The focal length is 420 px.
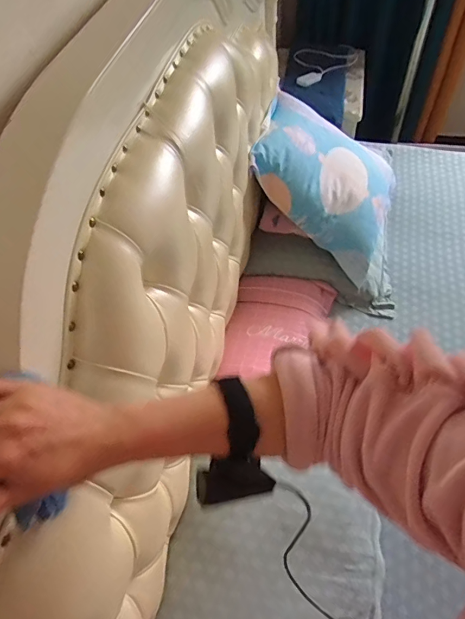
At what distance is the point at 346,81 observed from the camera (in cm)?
169.2

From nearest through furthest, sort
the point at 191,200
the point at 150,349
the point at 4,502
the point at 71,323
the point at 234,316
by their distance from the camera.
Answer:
the point at 4,502 → the point at 71,323 → the point at 150,349 → the point at 191,200 → the point at 234,316

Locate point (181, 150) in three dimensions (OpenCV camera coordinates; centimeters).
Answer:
(-7.0, -21.7, 56.8)

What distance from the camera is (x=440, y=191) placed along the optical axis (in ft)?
4.729

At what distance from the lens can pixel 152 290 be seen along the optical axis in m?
0.545

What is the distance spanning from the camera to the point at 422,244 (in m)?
1.308

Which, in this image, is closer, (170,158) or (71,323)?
(71,323)

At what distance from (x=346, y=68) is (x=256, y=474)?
1.828 meters

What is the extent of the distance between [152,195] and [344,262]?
73.8 cm

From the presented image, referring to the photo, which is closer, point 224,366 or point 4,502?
point 4,502

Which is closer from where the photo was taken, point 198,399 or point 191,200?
point 198,399

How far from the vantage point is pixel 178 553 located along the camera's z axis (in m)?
0.791

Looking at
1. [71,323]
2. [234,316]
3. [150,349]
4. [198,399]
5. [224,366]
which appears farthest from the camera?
[234,316]

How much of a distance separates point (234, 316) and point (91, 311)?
2.193 ft

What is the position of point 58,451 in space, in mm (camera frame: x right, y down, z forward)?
(-133, 108, 319)

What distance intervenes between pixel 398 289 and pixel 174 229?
33.84 inches

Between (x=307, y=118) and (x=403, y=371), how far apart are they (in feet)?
3.381

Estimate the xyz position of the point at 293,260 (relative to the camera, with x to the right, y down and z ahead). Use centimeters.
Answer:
(17.5, -14.2, 119.9)

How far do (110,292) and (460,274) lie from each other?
3.634ft

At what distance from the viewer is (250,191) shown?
3.319ft

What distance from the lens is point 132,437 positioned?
35.1 centimetres

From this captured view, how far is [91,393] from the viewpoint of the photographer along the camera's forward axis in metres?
0.445

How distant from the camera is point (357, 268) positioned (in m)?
1.138
